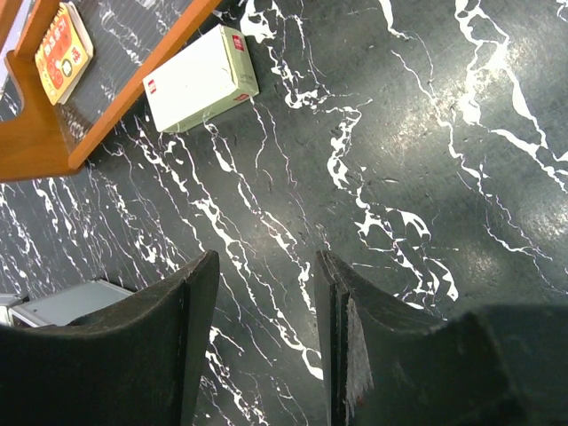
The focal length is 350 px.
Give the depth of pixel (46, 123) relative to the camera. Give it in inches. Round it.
I'd estimate 18 inches.
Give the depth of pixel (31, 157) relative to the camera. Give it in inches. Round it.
I'd estimate 17 inches.
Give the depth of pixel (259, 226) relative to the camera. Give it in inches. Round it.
I'd estimate 14 inches.
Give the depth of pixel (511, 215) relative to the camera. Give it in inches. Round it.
I'd estimate 9 inches.
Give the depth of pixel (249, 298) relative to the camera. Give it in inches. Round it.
I'd estimate 15 inches.
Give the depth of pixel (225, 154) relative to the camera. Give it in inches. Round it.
I'd estimate 14 inches.
